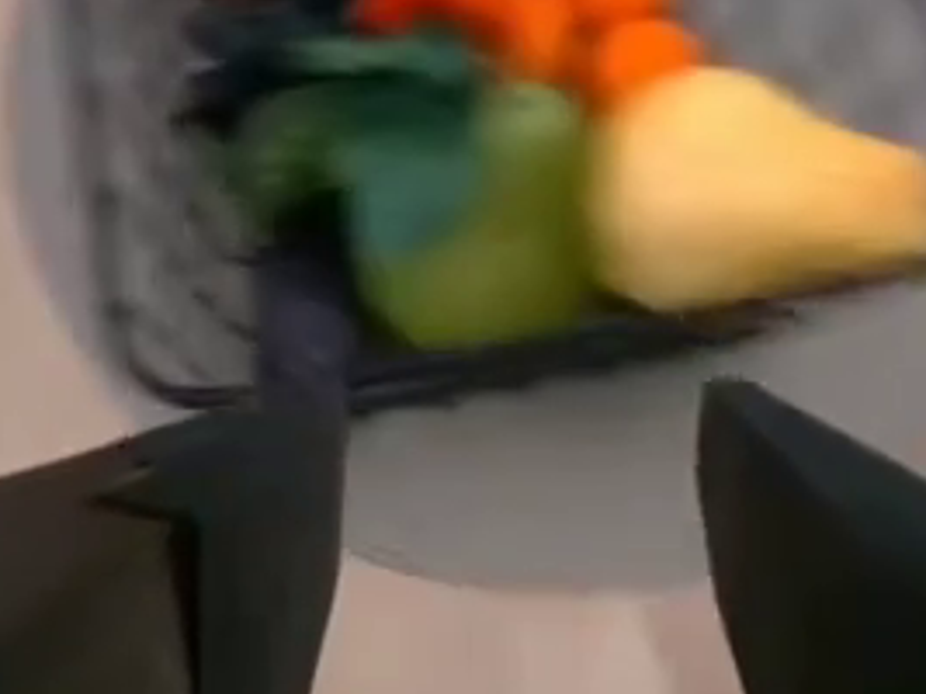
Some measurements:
Prompt: Which border of the frame, right or left, lies furthest from the yellow pear at 757,202?
Response: Left.

Prompt: Which side of the green pear at 494,286 is the midpoint between the green pear at 494,286 and the yellow pear at 757,202, right or left?
Response: Right.

